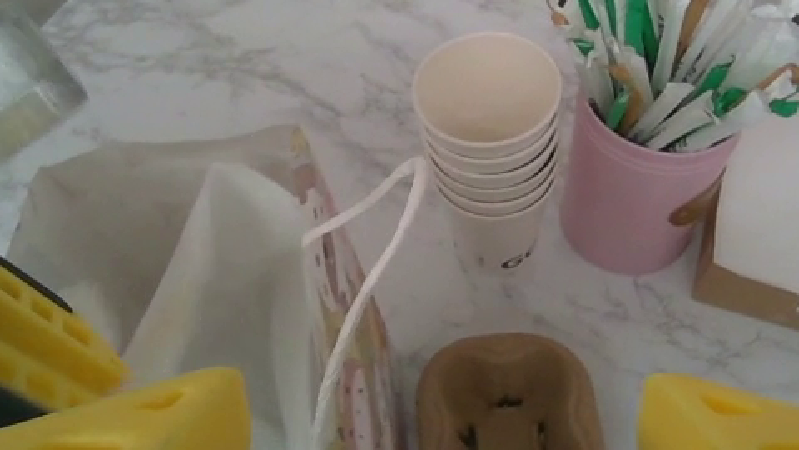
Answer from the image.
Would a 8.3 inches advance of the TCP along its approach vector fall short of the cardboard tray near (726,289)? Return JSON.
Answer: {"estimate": true}
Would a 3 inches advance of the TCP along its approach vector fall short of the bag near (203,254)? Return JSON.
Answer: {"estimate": true}
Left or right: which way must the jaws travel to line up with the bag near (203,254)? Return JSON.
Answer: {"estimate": "left"}
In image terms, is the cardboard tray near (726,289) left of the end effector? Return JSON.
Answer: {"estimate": false}
